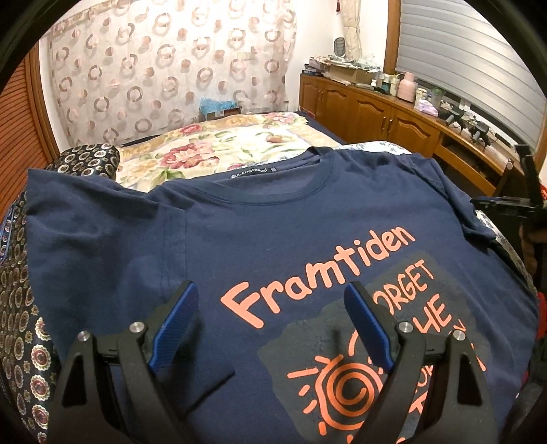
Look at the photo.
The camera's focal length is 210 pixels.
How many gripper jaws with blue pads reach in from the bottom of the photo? Two gripper jaws with blue pads reach in from the bottom.
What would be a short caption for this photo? Robot gripper over a spread-out printed shirt
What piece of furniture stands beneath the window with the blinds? A long wooden cabinet stands beneath the window.
Is point (x=278, y=119) nearer the camera than point (x=287, y=202) is? True or false? false
Could you estimate how far point (x=125, y=181) is from the camera in cm? Approximately 74.6 cm.
depth from camera for the navy T-shirt at (x=274, y=222)
Report lengths in cm. Roughly 19.8 cm.
